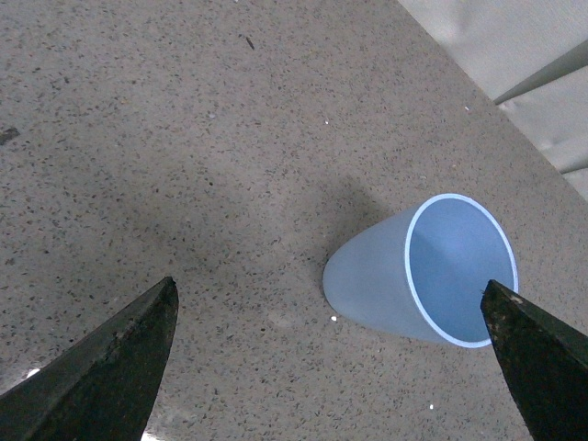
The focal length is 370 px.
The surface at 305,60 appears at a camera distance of 31.2 cm.
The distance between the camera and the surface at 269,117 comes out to 28.1 cm.
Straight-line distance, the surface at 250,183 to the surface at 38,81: 14.1 cm.
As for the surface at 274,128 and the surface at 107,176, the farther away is the surface at 274,128.
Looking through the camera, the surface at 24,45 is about 21.9 cm away.
